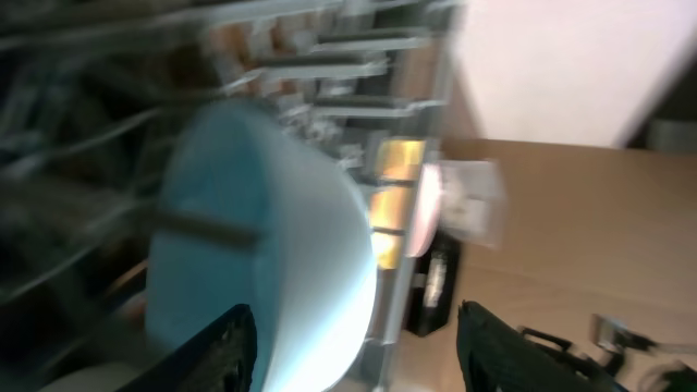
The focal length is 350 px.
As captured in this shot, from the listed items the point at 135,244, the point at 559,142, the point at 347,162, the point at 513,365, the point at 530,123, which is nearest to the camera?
the point at 513,365

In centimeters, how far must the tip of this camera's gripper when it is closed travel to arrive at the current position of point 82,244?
13.0

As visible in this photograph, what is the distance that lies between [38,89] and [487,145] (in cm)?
115.4

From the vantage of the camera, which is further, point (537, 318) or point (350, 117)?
point (537, 318)

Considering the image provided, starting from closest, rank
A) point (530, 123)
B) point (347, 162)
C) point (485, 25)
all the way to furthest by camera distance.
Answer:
1. point (347, 162)
2. point (485, 25)
3. point (530, 123)

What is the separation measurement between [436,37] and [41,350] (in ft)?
1.042

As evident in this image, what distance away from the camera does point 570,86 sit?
0.719m

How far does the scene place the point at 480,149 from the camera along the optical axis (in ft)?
3.672

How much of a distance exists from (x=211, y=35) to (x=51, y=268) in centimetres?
13.7

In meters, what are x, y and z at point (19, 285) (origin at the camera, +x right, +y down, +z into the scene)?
(-0.128, 0.034, 0.135)

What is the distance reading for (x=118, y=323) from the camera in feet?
0.536

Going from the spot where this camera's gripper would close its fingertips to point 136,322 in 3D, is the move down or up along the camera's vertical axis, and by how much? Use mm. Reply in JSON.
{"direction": "down", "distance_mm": 29}

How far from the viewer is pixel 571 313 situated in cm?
98.6

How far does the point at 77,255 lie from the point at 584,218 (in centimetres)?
115.6

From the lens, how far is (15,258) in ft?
0.436

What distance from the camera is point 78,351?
6.00 inches

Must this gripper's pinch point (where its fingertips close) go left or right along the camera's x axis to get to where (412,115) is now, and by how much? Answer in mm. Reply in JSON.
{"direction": "right", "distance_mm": 50}

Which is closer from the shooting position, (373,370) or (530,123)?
(373,370)

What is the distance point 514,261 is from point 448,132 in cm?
55.1

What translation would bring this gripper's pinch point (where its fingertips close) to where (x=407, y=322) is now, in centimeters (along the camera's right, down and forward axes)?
(9.5, 17.9, 50.0)

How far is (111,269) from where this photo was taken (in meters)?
0.166

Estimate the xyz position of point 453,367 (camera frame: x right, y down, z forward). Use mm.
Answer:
(315, 529, 1089)

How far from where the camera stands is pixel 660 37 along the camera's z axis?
534mm

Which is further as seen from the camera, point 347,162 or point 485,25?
point 485,25

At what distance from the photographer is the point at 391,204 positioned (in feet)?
0.905

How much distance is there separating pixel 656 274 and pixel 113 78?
121.4 cm

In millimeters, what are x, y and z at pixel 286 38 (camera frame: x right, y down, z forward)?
(-45, -111, 247)
